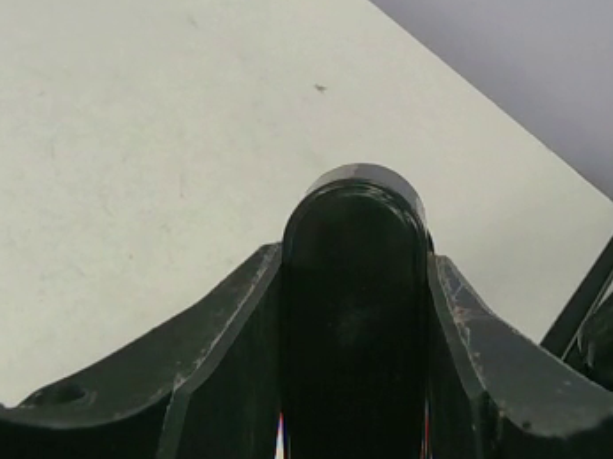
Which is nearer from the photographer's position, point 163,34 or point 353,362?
point 353,362

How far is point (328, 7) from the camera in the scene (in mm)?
787

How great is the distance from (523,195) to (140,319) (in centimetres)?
40.8

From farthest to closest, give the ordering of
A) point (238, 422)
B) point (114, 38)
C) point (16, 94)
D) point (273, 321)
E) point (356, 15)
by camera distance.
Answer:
point (356, 15), point (114, 38), point (16, 94), point (273, 321), point (238, 422)

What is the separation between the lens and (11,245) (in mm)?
490

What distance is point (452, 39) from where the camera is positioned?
825mm

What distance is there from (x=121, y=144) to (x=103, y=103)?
4.6 centimetres

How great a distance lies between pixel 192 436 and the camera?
80mm

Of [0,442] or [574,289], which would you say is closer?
[0,442]

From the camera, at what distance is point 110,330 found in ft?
1.56

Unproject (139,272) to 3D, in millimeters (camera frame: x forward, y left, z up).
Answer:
(508, 116, -29)

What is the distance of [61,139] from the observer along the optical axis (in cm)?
55.5

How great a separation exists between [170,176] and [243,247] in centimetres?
8.4

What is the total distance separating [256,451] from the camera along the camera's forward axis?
0.12m

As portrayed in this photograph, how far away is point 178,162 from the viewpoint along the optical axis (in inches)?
22.83

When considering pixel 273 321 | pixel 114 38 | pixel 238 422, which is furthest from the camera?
pixel 114 38

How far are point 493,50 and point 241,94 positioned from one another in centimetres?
32.8

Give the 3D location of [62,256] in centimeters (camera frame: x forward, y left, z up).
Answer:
(49.7, 16.5, -1.7)

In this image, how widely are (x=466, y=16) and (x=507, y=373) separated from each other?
2.572 ft

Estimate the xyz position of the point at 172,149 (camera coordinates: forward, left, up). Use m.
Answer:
(0.586, 0.109, 0.066)

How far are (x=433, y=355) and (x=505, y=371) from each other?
0.128ft

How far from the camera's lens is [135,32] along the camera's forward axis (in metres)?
0.66

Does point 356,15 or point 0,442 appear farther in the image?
point 356,15
